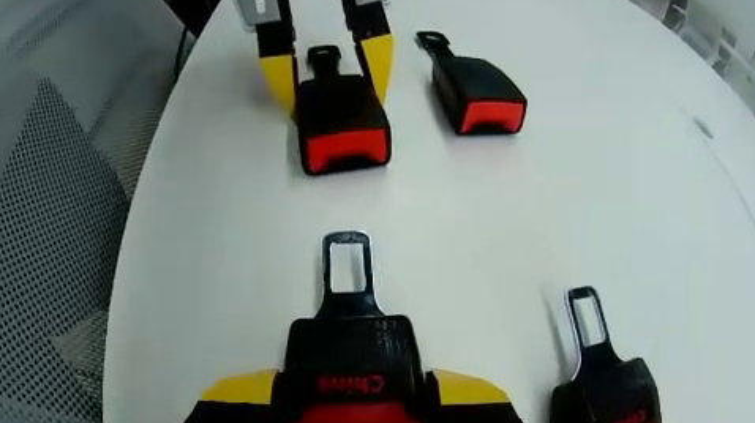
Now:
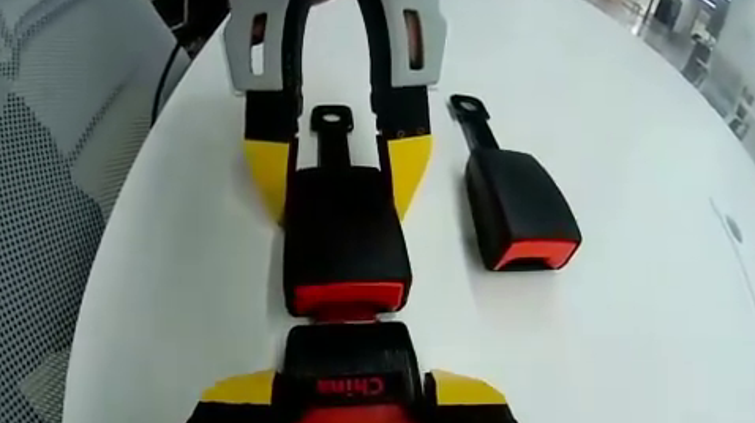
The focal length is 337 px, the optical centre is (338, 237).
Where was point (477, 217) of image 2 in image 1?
[443, 100]
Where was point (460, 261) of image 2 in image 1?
[435, 132]
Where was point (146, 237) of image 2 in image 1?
[183, 151]
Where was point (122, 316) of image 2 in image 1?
[167, 205]
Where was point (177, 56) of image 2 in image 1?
[187, 34]
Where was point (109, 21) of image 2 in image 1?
[126, 8]
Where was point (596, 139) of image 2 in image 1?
[553, 56]
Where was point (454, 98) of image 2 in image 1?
[419, 34]
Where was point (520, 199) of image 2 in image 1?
[472, 79]
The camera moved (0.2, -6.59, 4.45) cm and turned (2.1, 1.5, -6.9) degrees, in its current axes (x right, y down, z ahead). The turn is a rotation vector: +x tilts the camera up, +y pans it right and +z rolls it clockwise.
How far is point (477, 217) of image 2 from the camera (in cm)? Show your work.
Match in image 1: (443, 100)
Lens distortion: too large to triangulate
Estimated depth ≈ 16.9 cm
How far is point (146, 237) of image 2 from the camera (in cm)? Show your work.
Match in image 1: (183, 151)
Lens distortion: too large to triangulate
Estimated depth ≈ 17.0 cm
